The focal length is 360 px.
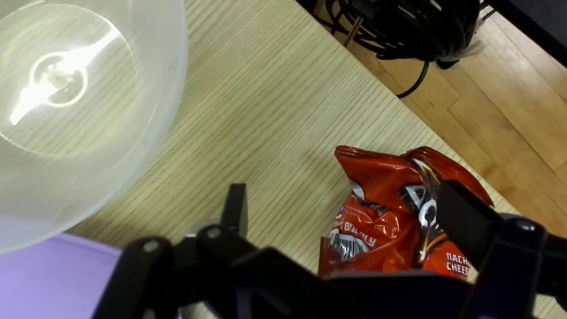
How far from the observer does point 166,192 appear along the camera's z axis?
252mm

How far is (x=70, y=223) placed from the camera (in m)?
0.173

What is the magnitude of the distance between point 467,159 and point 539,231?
3.378ft

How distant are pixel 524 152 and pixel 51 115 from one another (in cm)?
119.0

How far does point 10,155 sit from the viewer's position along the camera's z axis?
23.4cm

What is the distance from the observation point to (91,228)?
0.804ft

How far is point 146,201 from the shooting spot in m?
0.250

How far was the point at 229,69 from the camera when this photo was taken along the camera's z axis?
0.259m

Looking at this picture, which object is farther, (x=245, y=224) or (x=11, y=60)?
(x=11, y=60)

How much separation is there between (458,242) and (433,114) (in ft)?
3.204

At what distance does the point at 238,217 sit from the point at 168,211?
142 mm

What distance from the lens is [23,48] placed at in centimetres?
24.1

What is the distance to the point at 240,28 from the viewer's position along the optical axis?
0.261m

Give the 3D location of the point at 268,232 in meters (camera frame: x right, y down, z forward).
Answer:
(-0.011, 0.054, 0.260)

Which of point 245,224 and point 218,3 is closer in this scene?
point 245,224

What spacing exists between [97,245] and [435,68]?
1031mm

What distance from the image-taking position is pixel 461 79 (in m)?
1.051

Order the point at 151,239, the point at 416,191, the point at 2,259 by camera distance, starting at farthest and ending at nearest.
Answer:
the point at 2,259 → the point at 416,191 → the point at 151,239

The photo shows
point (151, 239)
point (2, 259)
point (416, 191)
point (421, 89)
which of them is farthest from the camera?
point (421, 89)

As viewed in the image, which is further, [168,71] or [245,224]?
[168,71]

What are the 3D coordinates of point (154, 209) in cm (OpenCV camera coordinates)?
(-9.2, 3.6, 25.1)

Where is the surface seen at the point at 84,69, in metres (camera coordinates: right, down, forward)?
(-0.139, -0.063, 0.246)

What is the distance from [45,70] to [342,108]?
21.1 cm
